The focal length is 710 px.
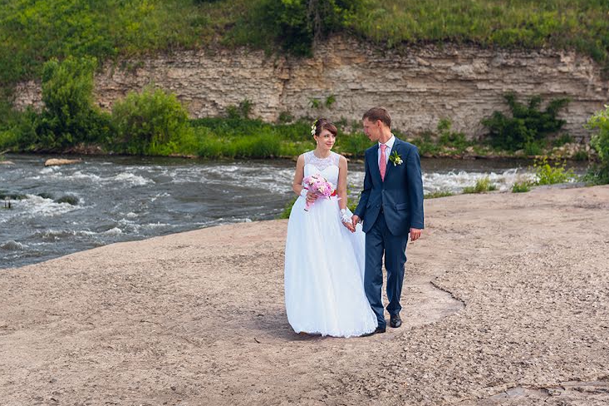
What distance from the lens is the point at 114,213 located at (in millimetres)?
18083

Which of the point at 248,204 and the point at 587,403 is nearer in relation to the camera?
the point at 587,403

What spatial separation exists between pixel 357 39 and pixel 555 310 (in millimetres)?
35264

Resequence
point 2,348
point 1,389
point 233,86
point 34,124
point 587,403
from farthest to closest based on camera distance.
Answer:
point 233,86 → point 34,124 → point 2,348 → point 1,389 → point 587,403

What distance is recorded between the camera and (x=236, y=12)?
4450cm

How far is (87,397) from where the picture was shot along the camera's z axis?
4985mm

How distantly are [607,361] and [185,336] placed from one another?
11.8 ft

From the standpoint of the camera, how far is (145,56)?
43378mm

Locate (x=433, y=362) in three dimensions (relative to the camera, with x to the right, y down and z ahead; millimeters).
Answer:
(954, 1179, 5228)

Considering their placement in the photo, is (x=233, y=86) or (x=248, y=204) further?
(x=233, y=86)

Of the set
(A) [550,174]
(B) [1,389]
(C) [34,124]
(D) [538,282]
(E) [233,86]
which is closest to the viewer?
(B) [1,389]

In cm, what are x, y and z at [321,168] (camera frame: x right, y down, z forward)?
(16, -32, 666)

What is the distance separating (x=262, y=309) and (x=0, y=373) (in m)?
2.76

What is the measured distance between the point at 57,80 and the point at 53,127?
9.04 ft

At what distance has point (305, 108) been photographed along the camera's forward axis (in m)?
40.5

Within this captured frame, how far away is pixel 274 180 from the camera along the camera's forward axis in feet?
81.3

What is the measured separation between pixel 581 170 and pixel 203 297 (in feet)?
81.4

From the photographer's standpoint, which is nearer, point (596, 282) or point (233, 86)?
point (596, 282)

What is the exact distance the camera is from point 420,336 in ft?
19.3

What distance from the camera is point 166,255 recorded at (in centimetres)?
1077

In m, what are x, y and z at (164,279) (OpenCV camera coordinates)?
(-1.81, 0.98, 9.09)

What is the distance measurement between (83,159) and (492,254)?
2477 cm

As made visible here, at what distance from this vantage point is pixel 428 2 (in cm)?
4121
